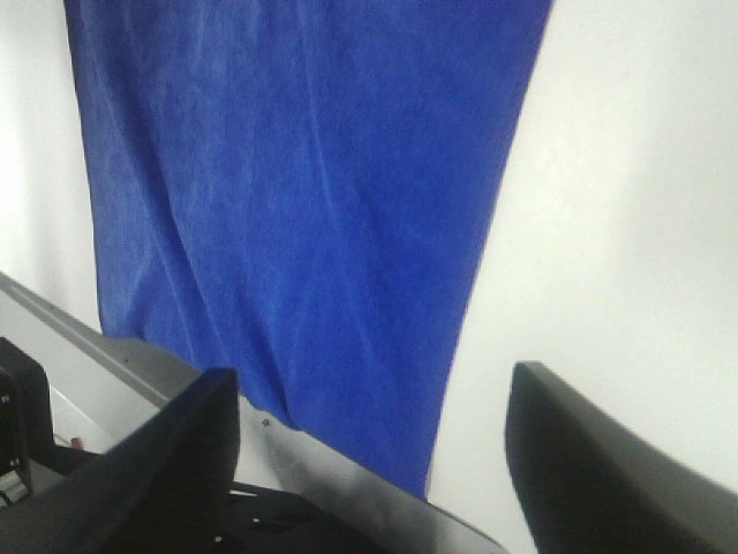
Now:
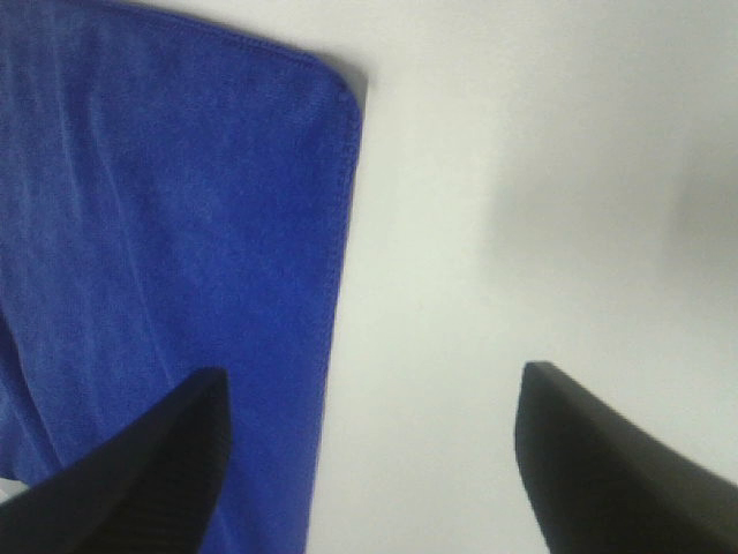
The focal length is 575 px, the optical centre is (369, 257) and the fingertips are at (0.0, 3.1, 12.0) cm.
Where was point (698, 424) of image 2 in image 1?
out of view
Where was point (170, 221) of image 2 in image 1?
[353, 23]
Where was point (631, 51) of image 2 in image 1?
out of view
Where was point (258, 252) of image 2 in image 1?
[447, 42]
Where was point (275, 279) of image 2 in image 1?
[461, 71]
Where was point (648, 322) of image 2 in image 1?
out of view
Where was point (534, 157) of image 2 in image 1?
out of view
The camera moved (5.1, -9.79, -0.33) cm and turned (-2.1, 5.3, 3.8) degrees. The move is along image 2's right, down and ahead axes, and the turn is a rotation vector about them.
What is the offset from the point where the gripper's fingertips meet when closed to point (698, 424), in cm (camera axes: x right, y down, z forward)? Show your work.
Match in image 1: out of view, so can't triangulate
Estimated depth ≈ 18.5 cm
Right of the camera ≈ 10.4 cm
Down from the camera ≈ 5.3 cm
Offset = (right, down, depth) - fingertips = (10.4, 5.3, 18.5) - (0.0, 3.1, 12.0) = (10.4, 2.2, 6.5) cm
Between the fingers? no
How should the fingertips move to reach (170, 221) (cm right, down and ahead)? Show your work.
Match in image 1: (353, 23)
Lens distortion: small
Without the rotation = (353, 23) rotated by (2.1, -5.3, -3.8) degrees = (282, -1)
Parallax in y = -1 - 221 = -222 px
Pixels from centre = -1 - 257 = -258 px
Depth = (focal length × move down - pixels from centre × move ahead) / parallax = (575 × (-9.79) - (-258) × (-0.33)) / (-222) = (-5629.25 - 85.14) / (-222) = -5714.39 / (-222) = 25.7 cm
Right of the camera = (x - centre x) × depth / focal length = (170 - 369) × 25.7 / 575 = -8.9 cm
Down from the camera = (y - centre y) × depth / focal length = (221 - 257) × 25.7 / 575 = -1.6 cm
Offset = (right, down, depth) - fingertips = (-8.9, -1.6, 25.7) - (0.0, 3.1, 12.0) = (-8.9, -4.7, 13.7) cm
Between the fingers? no
